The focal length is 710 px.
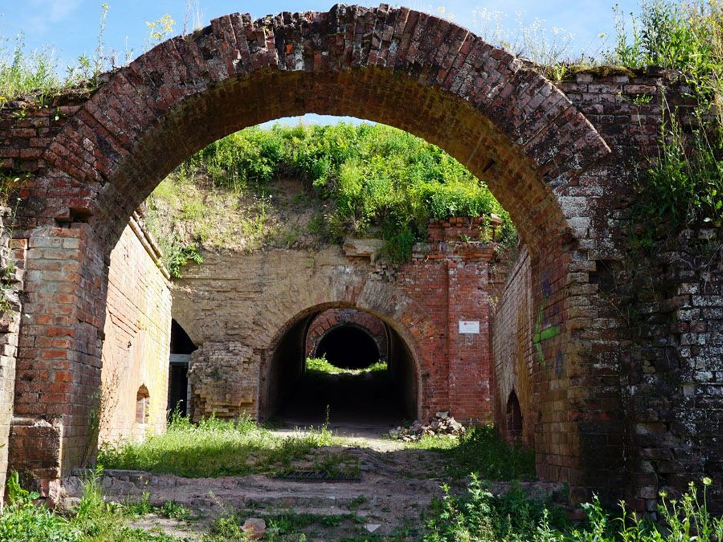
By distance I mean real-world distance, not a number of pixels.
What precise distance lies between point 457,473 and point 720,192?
14.1 feet

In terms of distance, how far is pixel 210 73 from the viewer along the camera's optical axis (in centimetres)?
604

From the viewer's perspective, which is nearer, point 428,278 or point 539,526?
point 539,526

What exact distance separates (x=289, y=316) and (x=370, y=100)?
8.01 m

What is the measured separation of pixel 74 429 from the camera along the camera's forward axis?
5817mm

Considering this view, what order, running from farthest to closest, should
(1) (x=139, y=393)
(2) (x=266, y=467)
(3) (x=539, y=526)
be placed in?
(1) (x=139, y=393) → (2) (x=266, y=467) → (3) (x=539, y=526)

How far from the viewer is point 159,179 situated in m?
6.93

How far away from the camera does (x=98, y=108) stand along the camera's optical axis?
235 inches

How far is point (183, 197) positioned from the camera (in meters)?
15.5

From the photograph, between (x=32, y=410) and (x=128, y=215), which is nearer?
(x=32, y=410)

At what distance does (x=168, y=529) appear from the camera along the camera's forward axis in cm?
542

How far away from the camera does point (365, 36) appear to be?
20.0ft

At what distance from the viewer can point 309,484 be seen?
7.67m

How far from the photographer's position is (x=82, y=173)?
19.4 ft

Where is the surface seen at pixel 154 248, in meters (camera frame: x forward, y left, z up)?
(11.08, 3.23, 0.36)

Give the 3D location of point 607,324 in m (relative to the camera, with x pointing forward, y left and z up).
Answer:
(5.76, -1.99, -0.43)

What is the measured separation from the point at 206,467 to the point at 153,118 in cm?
404

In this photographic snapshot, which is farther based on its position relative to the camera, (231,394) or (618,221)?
(231,394)

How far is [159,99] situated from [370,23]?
6.27 feet

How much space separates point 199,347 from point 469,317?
5455 mm

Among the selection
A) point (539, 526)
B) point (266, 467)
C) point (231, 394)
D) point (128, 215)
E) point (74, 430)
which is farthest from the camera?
point (231, 394)

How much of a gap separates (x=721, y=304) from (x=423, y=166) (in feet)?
35.9

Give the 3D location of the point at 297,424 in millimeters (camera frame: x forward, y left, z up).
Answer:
(15535, 1404, -3371)
